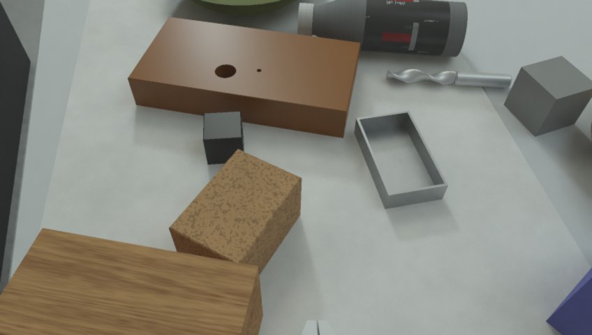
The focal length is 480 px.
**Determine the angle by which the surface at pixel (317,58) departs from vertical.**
90°

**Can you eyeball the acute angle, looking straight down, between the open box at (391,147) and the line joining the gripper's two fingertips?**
78°

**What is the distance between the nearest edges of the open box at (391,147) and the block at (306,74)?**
0.8 centimetres

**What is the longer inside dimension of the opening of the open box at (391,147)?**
7.3 centimetres

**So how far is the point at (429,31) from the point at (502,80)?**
7.7 centimetres

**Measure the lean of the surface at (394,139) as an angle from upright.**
90°

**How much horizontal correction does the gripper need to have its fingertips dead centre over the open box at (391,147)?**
19.4 centimetres

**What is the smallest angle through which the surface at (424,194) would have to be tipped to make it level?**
90°

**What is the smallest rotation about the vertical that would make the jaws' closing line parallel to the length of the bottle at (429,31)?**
6°

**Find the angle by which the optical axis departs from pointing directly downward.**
40°

